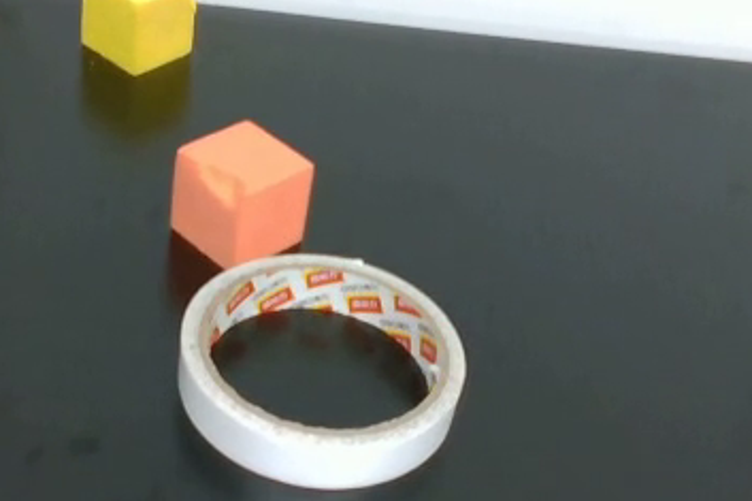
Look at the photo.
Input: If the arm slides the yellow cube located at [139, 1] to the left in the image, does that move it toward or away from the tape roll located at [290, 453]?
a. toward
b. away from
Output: b
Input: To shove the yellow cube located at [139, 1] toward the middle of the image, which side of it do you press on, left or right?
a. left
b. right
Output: a
